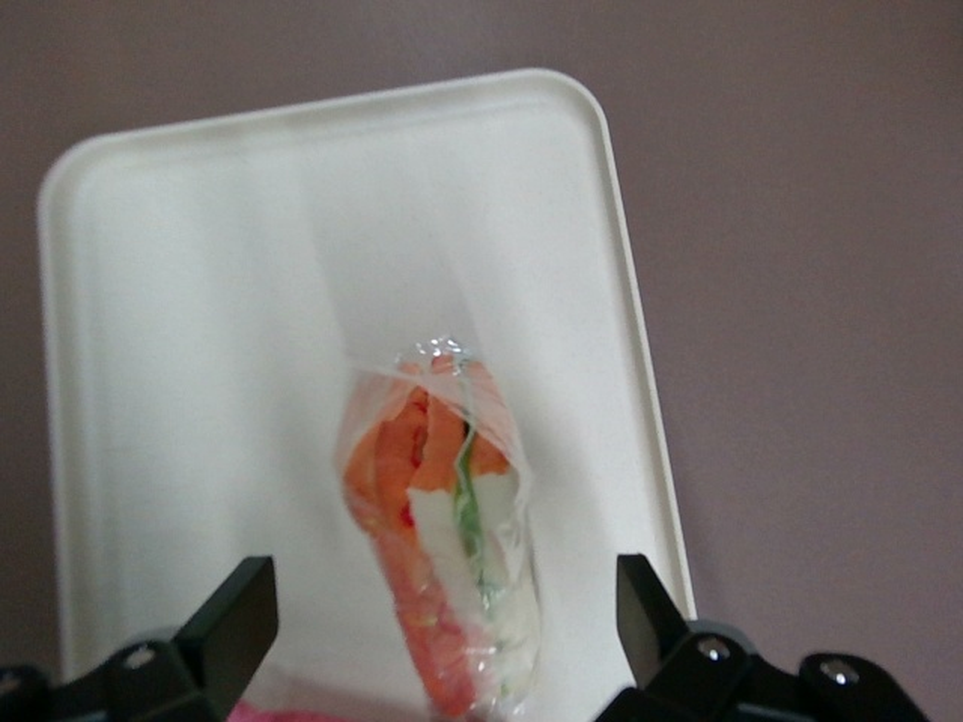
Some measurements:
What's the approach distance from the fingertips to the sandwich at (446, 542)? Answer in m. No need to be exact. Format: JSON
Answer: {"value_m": 0.04}
